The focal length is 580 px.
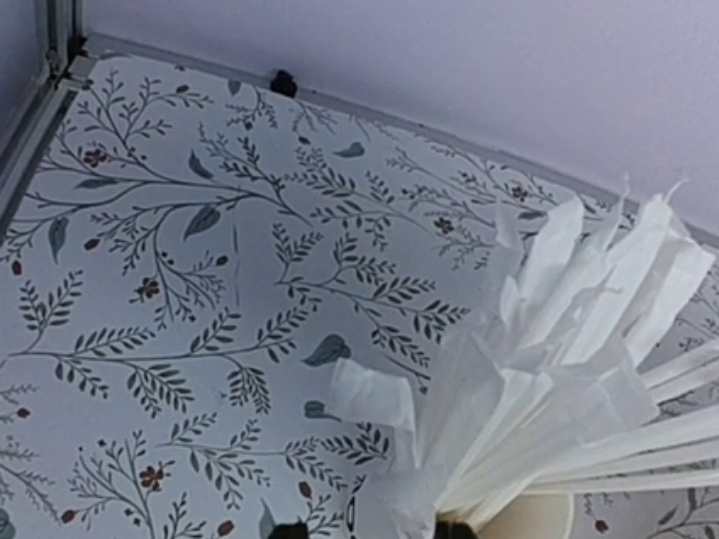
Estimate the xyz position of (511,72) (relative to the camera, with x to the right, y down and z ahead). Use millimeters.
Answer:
(123, -160, 441)

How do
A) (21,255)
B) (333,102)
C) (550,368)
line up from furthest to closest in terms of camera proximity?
(333,102) → (21,255) → (550,368)

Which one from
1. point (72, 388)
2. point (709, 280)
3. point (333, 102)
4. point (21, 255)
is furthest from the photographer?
point (709, 280)

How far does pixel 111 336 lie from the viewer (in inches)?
12.34

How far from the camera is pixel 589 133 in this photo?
19.13 inches

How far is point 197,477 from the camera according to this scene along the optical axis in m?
0.293

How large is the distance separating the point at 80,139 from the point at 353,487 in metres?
0.292

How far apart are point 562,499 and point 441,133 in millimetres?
344

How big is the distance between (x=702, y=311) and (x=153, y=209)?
0.499m

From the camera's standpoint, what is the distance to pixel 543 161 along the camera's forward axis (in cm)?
52.0

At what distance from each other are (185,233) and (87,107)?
13.0 centimetres

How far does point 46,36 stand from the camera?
0.403 metres

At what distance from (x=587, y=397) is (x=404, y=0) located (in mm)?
358

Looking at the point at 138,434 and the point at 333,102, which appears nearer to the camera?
the point at 138,434

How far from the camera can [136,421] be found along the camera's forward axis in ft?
0.971

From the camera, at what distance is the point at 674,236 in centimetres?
15.8

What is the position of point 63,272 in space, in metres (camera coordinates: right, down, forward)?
(-0.180, 0.002, 0.321)

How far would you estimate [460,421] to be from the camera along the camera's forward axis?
0.412 feet

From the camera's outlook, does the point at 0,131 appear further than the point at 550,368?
Yes

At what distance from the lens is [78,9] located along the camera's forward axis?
407 mm

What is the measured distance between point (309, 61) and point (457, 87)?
4.90 inches

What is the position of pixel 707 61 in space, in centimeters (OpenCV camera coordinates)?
(28.9, -17.1, 39.8)

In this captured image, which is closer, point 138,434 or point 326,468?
point 138,434
